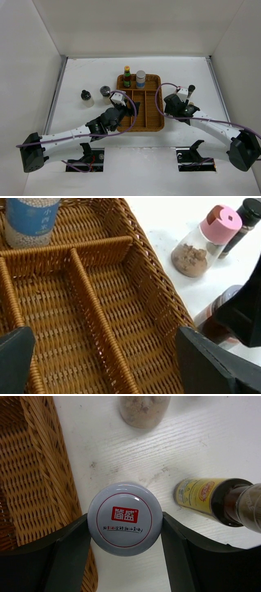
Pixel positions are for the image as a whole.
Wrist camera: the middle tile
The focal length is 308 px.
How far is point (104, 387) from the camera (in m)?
0.34
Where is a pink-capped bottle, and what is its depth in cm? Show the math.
Position in the image: (205, 246)
Edges: (179, 271), (235, 210)
Apparent size = sqrt((235 - 179)**2 + (271 - 210)**2) = 83 px
Real size ~ 11.7 cm
Distance = focal length * real size / apparent size = 308 * 11.7 / 83 = 43.4 cm
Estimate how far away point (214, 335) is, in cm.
37.0
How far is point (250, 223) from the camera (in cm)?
46.8
